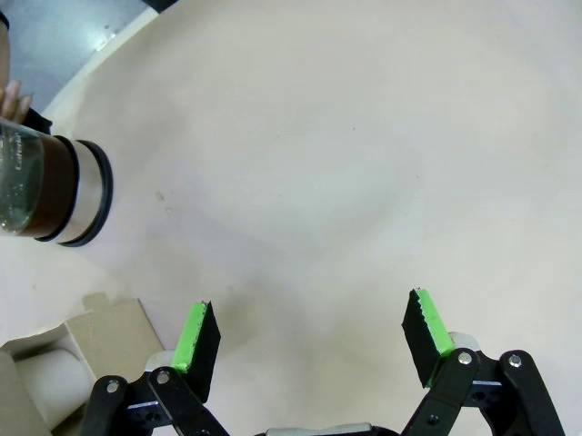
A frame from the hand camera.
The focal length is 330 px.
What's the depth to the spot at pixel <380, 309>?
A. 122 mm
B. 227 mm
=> B.
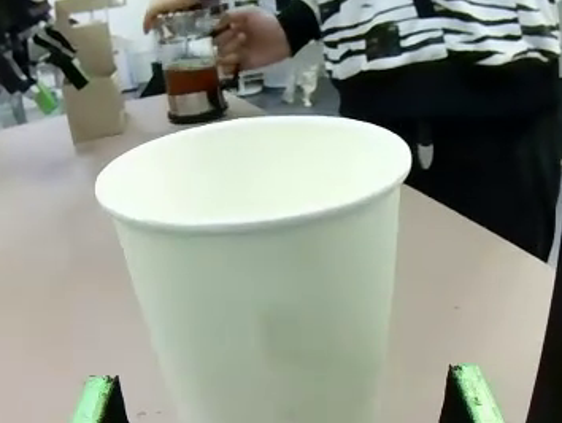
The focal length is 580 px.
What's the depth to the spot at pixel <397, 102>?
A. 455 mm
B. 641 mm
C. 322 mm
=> B.
